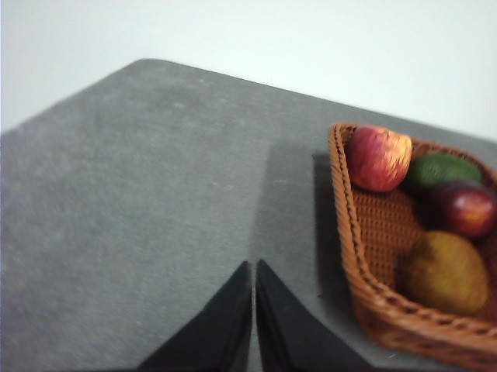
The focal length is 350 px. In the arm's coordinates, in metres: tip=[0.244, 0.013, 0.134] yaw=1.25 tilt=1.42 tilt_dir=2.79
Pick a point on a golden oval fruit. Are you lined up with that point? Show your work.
Golden oval fruit: at (444, 271)
Spot straight below the gripper: below the picture
Offset right in the picture ≈ 0.149 m
Offset up in the picture ≈ 0.096 m
Picture right, in the arm's axes = (cos(yaw), sin(yaw)) = (cos(1.25), sin(1.25)) = (0.315, 0.949)
Picture up, in the arm's axes = (-sin(yaw), cos(yaw)) = (-0.949, 0.315)
Move = offset right × picture right + offset up × picture up = 0.149 × (0.315, 0.949) + 0.096 × (-0.949, 0.315) = (-0.044, 0.172) m
New position = tip + move = (0.244, 0.013) + (-0.044, 0.172) = (0.200, 0.185) m
Distance to move = √((-0.044)² + 0.172²) = 0.178 m
Lined up (within 0.02 m)? 0.178 ≥ 0.02, so no
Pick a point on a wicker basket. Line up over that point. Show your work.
Wicker basket: at (350, 232)
Spot straight below the gripper: below the picture
Offset right in the picture ≈ 0.080 m
Offset up in the picture ≈ 0.111 m
Picture right, in the arm's axes = (cos(yaw), sin(yaw)) = (cos(1.25), sin(1.25)) = (0.315, 0.949)
Picture up, in the arm's axes = (-sin(yaw), cos(yaw)) = (-0.949, 0.315)
Move = offset right × picture right + offset up × picture up = 0.080 × (0.315, 0.949) + 0.111 × (-0.949, 0.315) = (-0.080, 0.111) m
New position = tip + move = (0.244, 0.013) + (-0.080, 0.111) = (0.164, 0.124) m
Distance to move = √((-0.080)² + 0.111²) = 0.137 m
Lined up already (within 0.02 m)? 0.137 ≥ 0.02, so no
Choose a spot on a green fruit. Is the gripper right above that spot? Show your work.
Green fruit: at (443, 168)
Spot straight below the gripper: below the picture
Offset right in the picture ≈ 0.219 m
Offset up in the picture ≈ 0.255 m
Picture right, in the arm's axes = (cos(yaw), sin(yaw)) = (cos(1.25), sin(1.25)) = (0.315, 0.949)
Picture up, in the arm's axes = (-sin(yaw), cos(yaw)) = (-0.949, 0.315)
Move = offset right × picture right + offset up × picture up = 0.219 × (0.315, 0.949) + 0.255 × (-0.949, 0.315) = (-0.173, 0.288) m
New position = tip + move = (0.244, 0.013) + (-0.173, 0.288) = (0.071, 0.301) m
Distance to move = √((-0.173)² + 0.288²) = 0.336 m
Lined up (within 0.02 m)? 0.336 ≥ 0.02, so no
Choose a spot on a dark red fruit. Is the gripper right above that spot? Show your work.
Dark red fruit: at (464, 208)
Spot straight below the gripper: below the picture
Offset right in the picture ≈ 0.211 m
Offset up in the picture ≈ 0.187 m
Picture right, in the arm's axes = (cos(yaw), sin(yaw)) = (cos(1.25), sin(1.25)) = (0.315, 0.949)
Picture up, in the arm's axes = (-sin(yaw), cos(yaw)) = (-0.949, 0.315)
Move = offset right × picture right + offset up × picture up = 0.211 × (0.315, 0.949) + 0.187 × (-0.949, 0.315) = (-0.111, 0.259) m
New position = tip + move = (0.244, 0.013) + (-0.111, 0.259) = (0.133, 0.272) m
Distance to move = √((-0.111)² + 0.259²) = 0.282 m
Lined up (within 0.02 m)? 0.282 ≥ 0.02, so no
